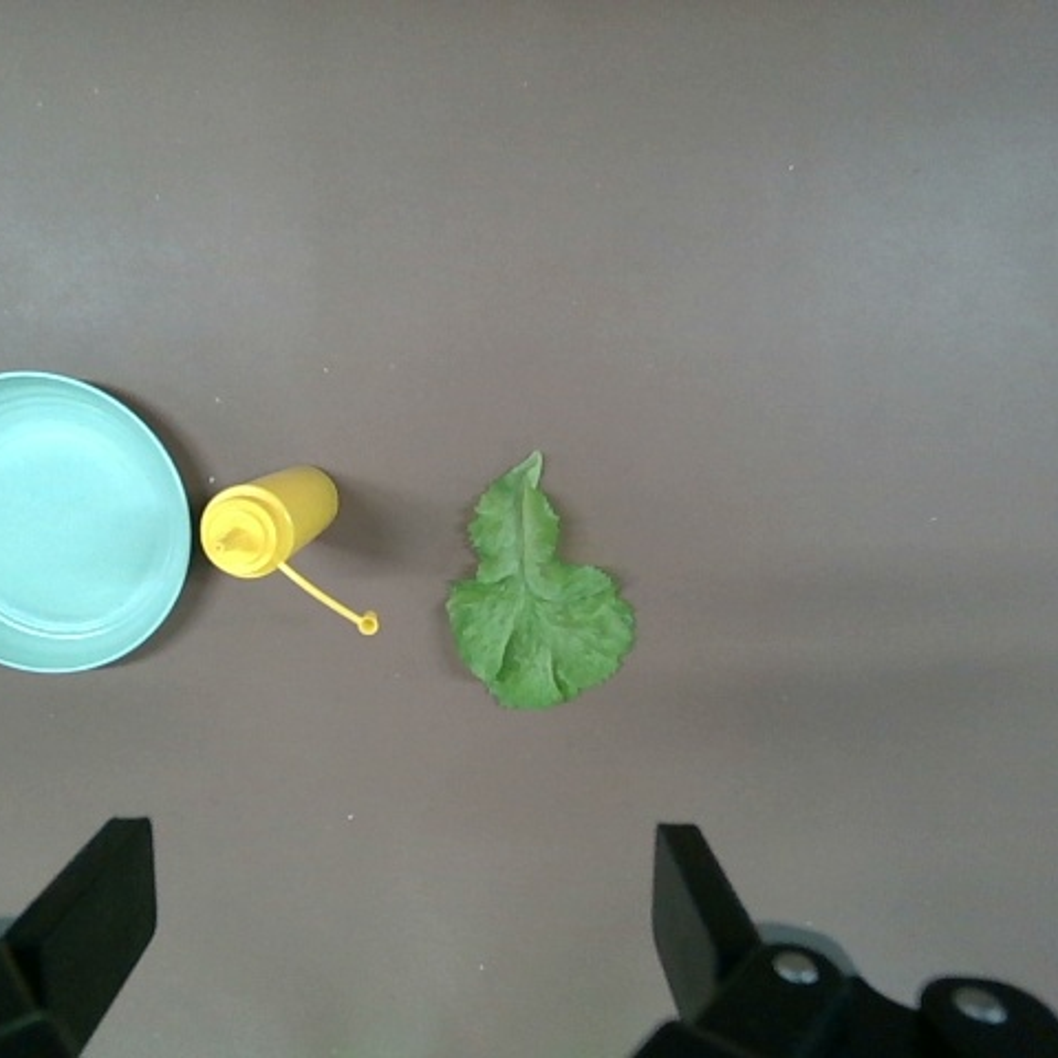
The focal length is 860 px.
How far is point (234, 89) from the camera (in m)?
0.522
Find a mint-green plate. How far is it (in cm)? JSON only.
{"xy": [38, 519], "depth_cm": 56.6}
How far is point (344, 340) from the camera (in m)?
0.546
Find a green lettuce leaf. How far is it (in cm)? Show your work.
Location: (536, 598)
Endpoints: (474, 511), (581, 693)
Size in the image = √((581 - 474)² + (693 - 511)²) = 211 px
Actual size ≈ 14.4 cm
Depth = focal length × actual size / size in the image = 860 × 14.4 / 211 = 58.7 cm
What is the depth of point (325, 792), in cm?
60.2
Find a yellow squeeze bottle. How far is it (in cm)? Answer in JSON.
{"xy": [272, 523], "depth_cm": 41.9}
